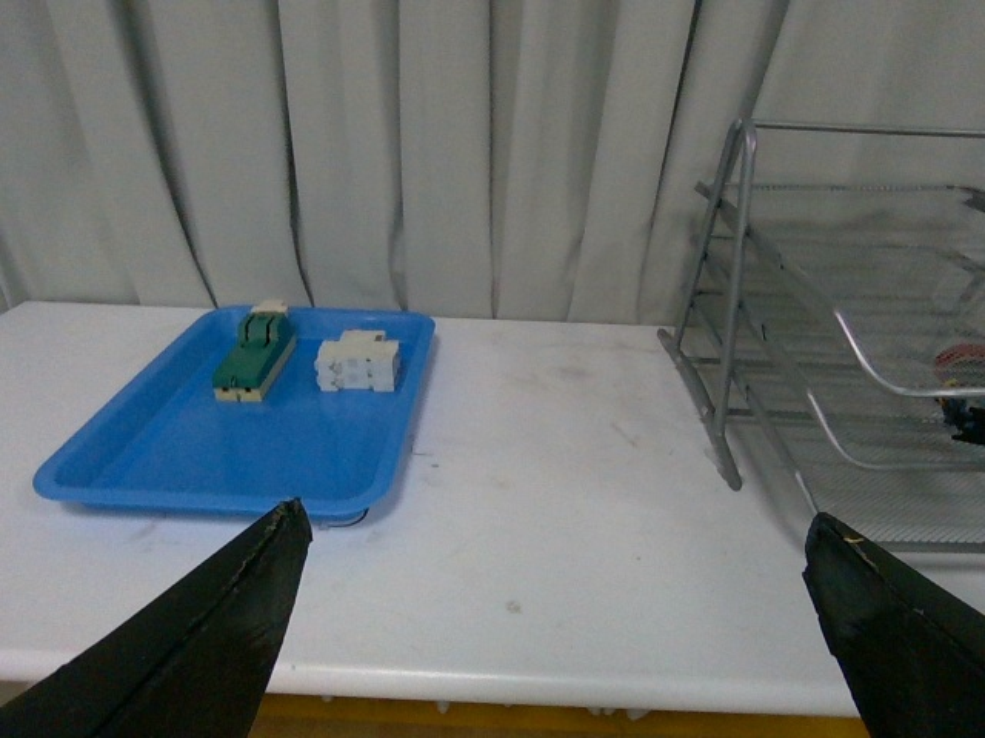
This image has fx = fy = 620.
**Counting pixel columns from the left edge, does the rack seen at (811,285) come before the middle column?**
no

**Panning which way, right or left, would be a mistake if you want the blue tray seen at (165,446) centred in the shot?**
right

